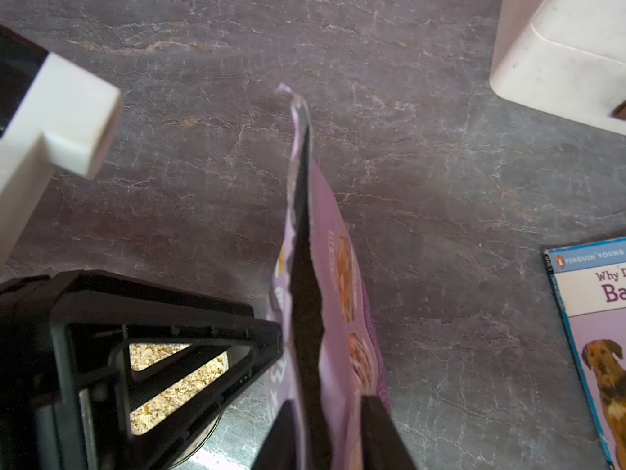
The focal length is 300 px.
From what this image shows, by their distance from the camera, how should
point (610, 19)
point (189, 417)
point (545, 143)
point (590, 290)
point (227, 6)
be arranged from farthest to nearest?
1. point (227, 6)
2. point (545, 143)
3. point (590, 290)
4. point (610, 19)
5. point (189, 417)

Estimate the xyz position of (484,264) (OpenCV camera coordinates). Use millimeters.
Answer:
(178, 28, 304)

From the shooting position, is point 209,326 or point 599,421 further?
point 599,421

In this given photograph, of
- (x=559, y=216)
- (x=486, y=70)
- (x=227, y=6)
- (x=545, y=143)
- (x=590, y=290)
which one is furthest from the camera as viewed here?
(x=227, y=6)

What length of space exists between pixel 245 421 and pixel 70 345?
0.223 metres

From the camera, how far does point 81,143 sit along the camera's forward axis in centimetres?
10.3

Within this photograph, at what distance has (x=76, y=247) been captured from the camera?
31.7cm

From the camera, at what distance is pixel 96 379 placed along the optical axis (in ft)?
0.299

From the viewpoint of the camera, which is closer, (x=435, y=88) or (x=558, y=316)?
(x=558, y=316)

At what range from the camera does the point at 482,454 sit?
25.8cm

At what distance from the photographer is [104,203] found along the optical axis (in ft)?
1.082

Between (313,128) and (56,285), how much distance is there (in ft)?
0.943

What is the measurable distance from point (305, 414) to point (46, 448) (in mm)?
71

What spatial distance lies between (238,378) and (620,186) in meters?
0.439

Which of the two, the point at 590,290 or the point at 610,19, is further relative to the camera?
the point at 590,290

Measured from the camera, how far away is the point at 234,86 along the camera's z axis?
14.48 inches

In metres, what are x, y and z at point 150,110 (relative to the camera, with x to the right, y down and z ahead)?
(-0.185, -0.132, 0.360)

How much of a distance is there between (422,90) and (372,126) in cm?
7.8

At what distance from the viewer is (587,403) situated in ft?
0.873

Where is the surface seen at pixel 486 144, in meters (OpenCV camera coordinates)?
(0.201, -0.096, 0.342)

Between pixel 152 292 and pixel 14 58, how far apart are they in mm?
93

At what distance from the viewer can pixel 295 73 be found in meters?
0.372

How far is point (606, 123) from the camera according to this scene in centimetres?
33.7
